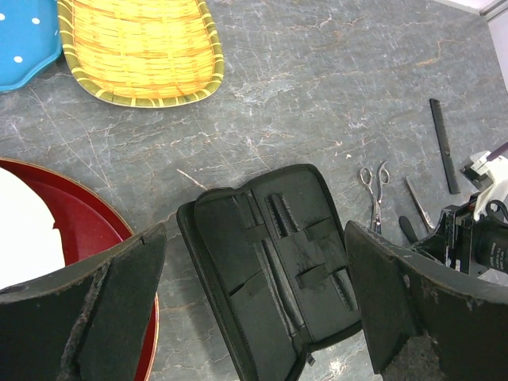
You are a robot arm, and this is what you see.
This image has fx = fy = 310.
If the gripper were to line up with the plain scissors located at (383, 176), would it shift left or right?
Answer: Right
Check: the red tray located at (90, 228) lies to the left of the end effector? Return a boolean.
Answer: True
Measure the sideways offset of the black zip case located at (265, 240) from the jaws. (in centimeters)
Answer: Right 1.0 centimeters
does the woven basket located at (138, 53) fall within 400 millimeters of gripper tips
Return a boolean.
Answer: True
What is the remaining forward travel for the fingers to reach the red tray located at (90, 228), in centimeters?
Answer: Approx. 8.7 centimeters
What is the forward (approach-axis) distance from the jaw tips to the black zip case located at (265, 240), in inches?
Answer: Approx. 4.5 inches
